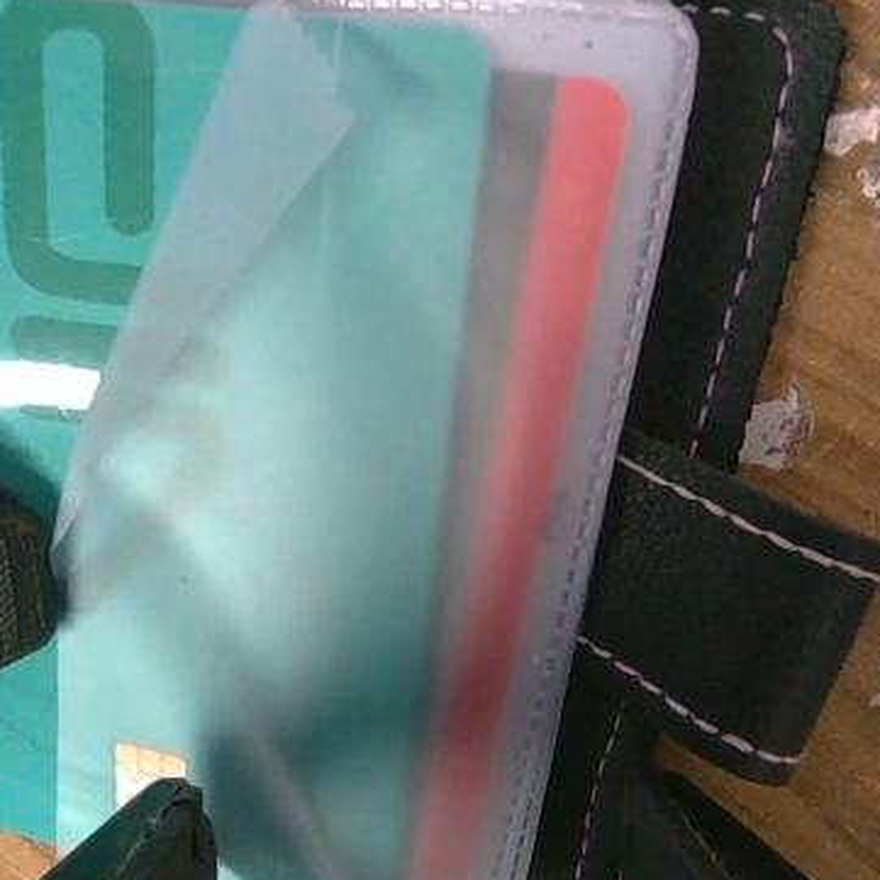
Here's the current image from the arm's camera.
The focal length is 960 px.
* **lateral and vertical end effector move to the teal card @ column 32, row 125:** 33mm to the left and 65mm up
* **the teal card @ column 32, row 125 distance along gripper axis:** 15mm
